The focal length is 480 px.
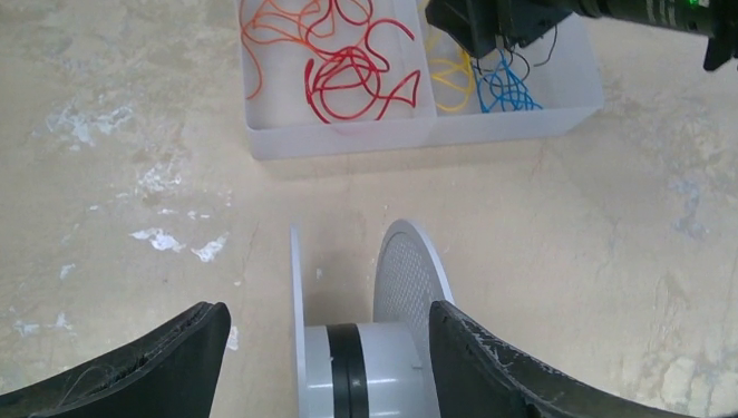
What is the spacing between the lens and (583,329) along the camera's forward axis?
0.405 metres

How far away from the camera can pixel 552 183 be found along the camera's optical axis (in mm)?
436

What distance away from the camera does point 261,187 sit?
39.1cm

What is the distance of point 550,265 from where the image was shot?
0.415 meters

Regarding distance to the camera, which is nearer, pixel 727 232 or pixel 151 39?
pixel 151 39

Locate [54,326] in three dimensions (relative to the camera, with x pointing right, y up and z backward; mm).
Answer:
(-233, -86, -338)

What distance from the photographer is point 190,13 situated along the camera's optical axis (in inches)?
16.62

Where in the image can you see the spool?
[367,384]

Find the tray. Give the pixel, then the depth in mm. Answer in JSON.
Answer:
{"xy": [361, 141], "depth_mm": 389}

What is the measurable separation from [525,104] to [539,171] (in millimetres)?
62

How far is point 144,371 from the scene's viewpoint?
0.285 feet

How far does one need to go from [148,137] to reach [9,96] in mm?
116

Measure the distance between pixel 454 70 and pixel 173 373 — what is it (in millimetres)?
396

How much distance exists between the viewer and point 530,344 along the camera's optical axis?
39.4 centimetres

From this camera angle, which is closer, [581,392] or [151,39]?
[581,392]

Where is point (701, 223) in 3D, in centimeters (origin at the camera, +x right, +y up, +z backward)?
(30.7, -1.4, -45.0)

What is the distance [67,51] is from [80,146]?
87mm

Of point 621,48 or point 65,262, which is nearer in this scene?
point 65,262

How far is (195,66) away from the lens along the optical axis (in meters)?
0.410

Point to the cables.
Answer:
(449, 73)
